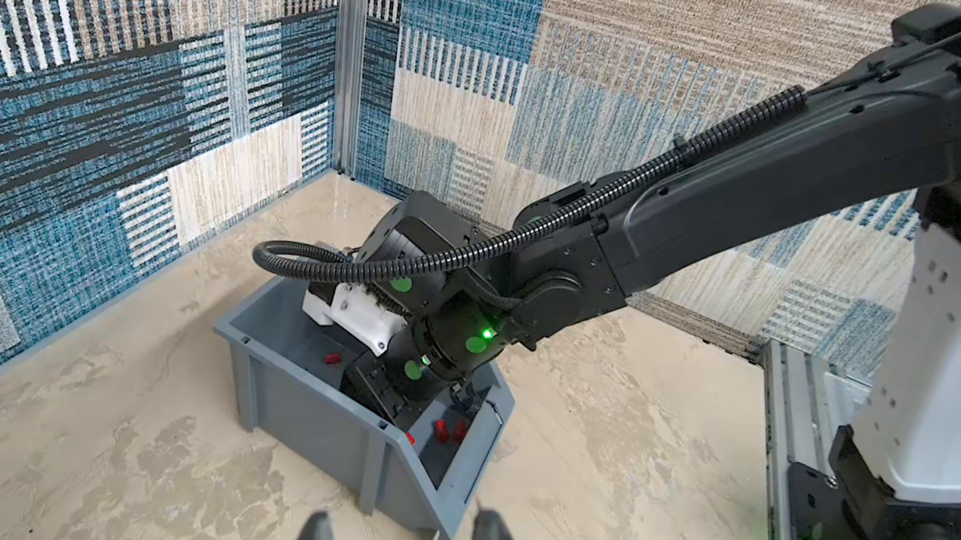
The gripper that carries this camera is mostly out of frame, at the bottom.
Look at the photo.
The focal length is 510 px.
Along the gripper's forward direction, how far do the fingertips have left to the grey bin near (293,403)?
approximately 28 cm
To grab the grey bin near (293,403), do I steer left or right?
left
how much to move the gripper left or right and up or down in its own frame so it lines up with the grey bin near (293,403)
left by 10 cm, then down by 22 cm
